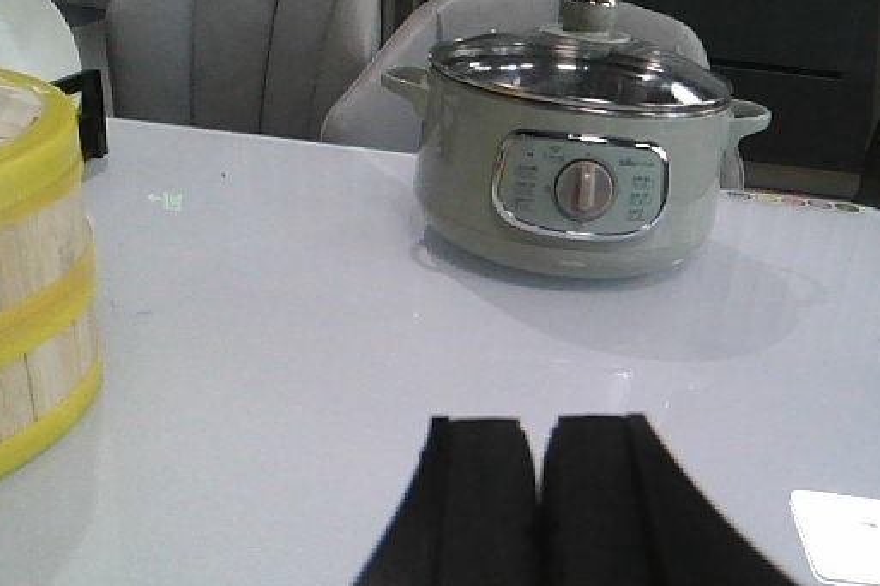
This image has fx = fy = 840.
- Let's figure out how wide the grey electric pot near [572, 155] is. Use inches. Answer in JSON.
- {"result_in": 9.2}
